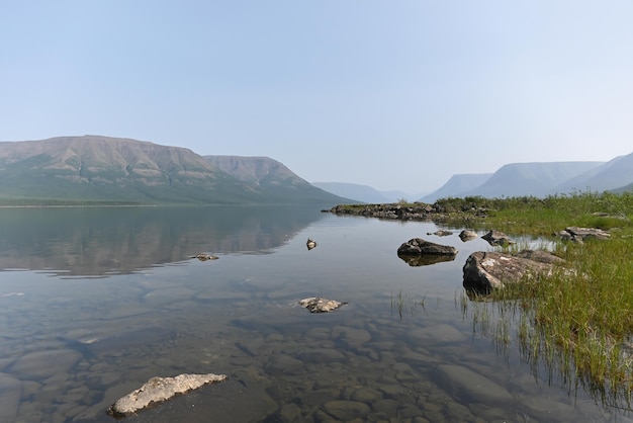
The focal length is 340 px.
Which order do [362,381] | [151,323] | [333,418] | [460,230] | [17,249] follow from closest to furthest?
[333,418] → [362,381] → [151,323] → [17,249] → [460,230]

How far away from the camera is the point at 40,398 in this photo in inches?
273

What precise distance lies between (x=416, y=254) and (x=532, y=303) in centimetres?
1351

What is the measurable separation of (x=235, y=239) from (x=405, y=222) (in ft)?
120

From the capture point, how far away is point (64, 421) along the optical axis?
20.2ft

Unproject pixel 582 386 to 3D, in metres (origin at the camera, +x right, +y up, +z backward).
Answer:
(5.48, -3.59, -6.98)

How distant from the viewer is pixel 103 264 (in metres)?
23.1

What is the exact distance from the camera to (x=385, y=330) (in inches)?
418

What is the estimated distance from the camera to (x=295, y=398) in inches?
272

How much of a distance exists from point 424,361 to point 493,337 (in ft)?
8.97

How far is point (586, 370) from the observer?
24.5ft

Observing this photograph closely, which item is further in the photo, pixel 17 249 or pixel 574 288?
pixel 17 249

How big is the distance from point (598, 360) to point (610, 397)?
95 cm

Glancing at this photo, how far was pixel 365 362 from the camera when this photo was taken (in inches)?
334

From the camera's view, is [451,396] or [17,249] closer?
[451,396]

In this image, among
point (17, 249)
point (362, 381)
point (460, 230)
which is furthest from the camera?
point (460, 230)

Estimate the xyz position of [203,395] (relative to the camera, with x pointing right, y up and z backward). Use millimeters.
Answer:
(-2309, -3758, -6945)

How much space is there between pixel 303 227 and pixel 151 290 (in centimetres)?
4432

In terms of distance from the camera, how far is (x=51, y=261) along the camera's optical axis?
2420cm

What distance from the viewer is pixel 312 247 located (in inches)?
1227

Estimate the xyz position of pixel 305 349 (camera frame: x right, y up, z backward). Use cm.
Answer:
(-29, -376, -923)

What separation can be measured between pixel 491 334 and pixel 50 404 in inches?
431
